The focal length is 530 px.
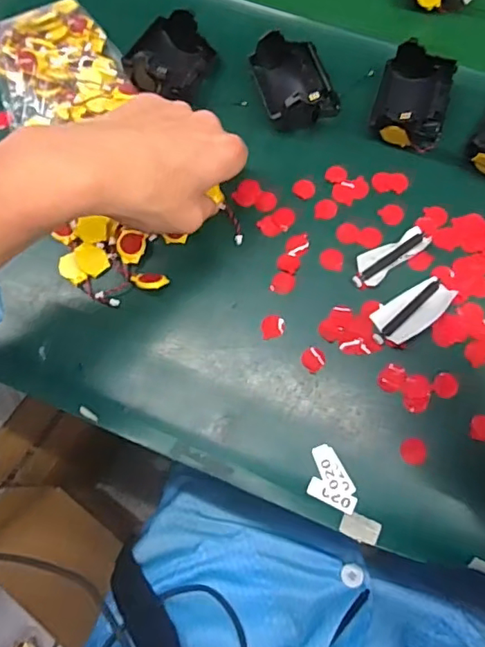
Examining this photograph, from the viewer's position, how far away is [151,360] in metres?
0.369

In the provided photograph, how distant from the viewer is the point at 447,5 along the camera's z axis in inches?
16.71

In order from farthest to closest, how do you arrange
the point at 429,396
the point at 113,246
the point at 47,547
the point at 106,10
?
the point at 47,547 > the point at 106,10 > the point at 113,246 > the point at 429,396

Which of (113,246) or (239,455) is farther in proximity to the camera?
(113,246)

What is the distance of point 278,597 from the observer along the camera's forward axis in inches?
18.78

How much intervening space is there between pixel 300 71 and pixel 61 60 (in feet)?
0.621

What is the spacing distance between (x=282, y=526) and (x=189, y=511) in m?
0.087

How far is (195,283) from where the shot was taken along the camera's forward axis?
37.8cm

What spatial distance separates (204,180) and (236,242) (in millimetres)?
79

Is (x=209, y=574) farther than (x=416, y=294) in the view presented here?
Yes

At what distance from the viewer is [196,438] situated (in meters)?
0.352

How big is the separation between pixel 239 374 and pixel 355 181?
16.8cm

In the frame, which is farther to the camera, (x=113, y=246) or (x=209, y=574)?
(x=209, y=574)

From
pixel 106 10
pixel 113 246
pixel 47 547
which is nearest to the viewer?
pixel 113 246

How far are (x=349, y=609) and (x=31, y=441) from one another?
51.1 centimetres

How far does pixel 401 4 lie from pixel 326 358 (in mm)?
328

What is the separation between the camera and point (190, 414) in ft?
1.173

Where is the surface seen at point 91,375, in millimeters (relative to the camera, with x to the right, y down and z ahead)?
(-99, 33, 369)

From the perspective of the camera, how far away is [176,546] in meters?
0.504

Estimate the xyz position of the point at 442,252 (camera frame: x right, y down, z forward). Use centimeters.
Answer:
(14.5, -5.2, 36.9)

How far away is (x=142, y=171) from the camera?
28.7 cm

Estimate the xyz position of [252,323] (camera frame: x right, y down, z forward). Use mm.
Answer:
(8, -1, 367)

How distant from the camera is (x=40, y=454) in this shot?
82.1 centimetres
